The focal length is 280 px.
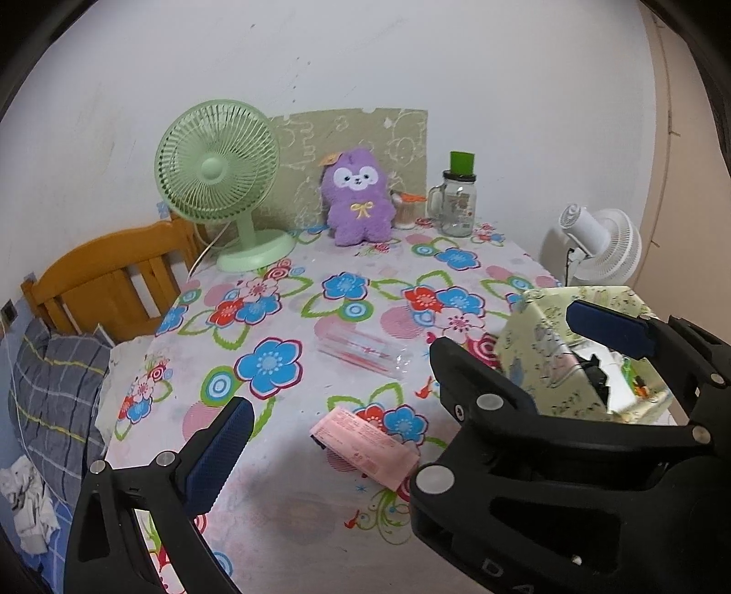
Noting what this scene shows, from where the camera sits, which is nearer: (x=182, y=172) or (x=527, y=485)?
(x=527, y=485)

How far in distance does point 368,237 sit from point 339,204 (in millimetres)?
90

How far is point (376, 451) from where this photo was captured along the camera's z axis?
0.217m

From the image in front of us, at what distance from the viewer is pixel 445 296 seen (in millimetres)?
402

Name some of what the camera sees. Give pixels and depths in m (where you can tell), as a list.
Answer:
- yellow fabric basket (548, 357): 0.192 m
- green desk fan (219, 182): 0.349 m
- clear plastic packet (360, 352)
- green lid (461, 163): 0.480 m
- wooden chair (109, 283)
- purple plush toy (359, 201): 0.514 m

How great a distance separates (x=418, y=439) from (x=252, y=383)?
0.185 metres

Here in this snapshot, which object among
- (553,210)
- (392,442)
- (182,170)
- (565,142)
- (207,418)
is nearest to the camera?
(392,442)

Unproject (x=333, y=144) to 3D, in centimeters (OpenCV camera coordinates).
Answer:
(-7.8, -39.2, 53.9)

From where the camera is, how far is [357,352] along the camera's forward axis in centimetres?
31.6

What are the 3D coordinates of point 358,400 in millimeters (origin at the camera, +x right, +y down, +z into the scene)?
(-10, 80, 271)

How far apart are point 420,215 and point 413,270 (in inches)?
10.97

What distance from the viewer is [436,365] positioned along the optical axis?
10.4 centimetres

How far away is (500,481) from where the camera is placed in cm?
4.4

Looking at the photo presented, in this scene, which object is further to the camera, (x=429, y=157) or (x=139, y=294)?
(x=139, y=294)

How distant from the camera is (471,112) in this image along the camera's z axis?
20.38 inches

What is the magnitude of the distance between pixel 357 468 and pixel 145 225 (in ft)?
2.471

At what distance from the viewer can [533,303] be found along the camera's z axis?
0.714 feet

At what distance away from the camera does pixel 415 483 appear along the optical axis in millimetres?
46
